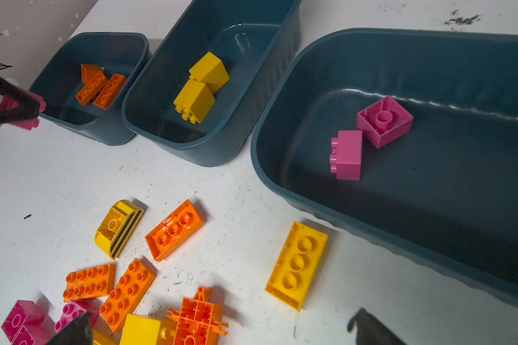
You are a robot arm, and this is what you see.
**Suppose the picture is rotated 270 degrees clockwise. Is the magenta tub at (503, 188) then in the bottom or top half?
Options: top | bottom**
top

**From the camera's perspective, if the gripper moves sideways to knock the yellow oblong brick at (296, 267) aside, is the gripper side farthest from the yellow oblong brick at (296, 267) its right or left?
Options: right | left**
left

